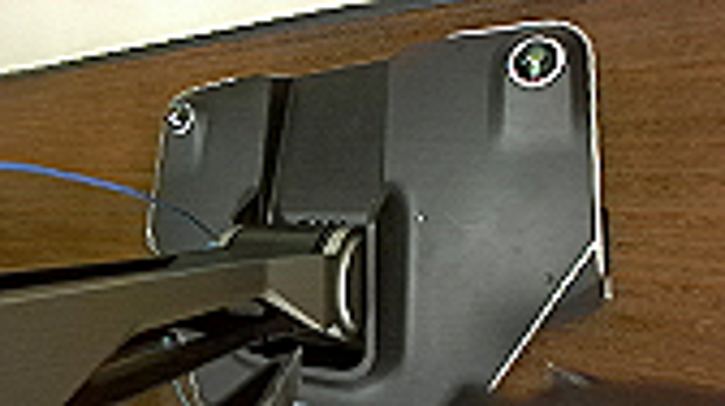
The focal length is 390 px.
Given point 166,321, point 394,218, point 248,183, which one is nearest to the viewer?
point 166,321

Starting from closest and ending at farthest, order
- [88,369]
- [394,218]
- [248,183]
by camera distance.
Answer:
1. [88,369]
2. [394,218]
3. [248,183]

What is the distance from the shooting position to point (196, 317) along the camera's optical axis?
0.32 m

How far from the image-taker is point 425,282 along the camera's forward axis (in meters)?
0.43

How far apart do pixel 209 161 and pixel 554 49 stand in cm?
49.6

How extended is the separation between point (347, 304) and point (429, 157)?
0.19 m

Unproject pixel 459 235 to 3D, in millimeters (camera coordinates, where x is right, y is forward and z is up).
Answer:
(108, 430, -37)

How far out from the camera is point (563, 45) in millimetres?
408

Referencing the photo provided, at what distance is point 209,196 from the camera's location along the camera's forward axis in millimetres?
600

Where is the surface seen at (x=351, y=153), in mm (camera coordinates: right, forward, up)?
(-14, 543, 68)

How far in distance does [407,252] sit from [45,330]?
331mm

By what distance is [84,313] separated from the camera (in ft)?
0.66

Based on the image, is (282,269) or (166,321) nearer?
(166,321)

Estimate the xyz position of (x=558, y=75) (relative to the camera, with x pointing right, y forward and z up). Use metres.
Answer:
(0.206, 0.407, 0.133)

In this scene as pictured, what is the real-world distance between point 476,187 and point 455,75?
0.14 m

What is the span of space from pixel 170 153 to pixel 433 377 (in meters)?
0.54

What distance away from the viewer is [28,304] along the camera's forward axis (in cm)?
18.1

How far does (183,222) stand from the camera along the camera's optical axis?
614mm

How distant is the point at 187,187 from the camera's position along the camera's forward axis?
625 millimetres

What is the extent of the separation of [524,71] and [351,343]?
0.36 meters

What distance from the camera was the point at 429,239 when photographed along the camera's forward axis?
441mm

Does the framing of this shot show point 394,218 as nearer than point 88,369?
No

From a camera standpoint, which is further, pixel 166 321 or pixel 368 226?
pixel 368 226
